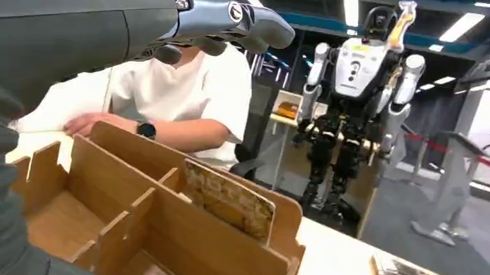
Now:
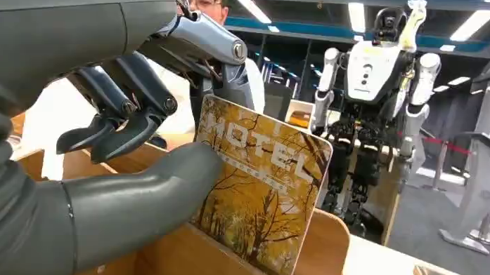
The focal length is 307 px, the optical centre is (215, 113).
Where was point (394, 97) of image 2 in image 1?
[379, 95]
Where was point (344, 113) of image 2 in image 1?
[330, 108]
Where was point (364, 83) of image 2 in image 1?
[351, 79]
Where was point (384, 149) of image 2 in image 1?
[366, 143]
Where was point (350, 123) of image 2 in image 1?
[335, 118]
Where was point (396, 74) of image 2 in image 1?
[382, 72]
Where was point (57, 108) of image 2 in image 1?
[54, 93]
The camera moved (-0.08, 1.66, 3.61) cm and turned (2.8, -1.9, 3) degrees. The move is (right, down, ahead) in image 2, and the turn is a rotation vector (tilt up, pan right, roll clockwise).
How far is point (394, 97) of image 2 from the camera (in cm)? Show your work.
In image 1: (379, 95)
Lens distortion: small
Without the rotation = (379, 95) rotated by (-2.8, 1.9, -3) degrees = (391, 101)
Shift in y = 101 - 97 = 4 px, too small to triangulate
Estimated depth ~ 173.4 cm
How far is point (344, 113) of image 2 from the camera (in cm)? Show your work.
In image 1: (330, 108)
Lens distortion: small
Without the rotation = (330, 108) rotated by (-2.8, 1.9, -3) degrees = (342, 117)
Shift in y = 117 - 113 = 4 px, too small to triangulate
Estimated depth ~ 199.3 cm
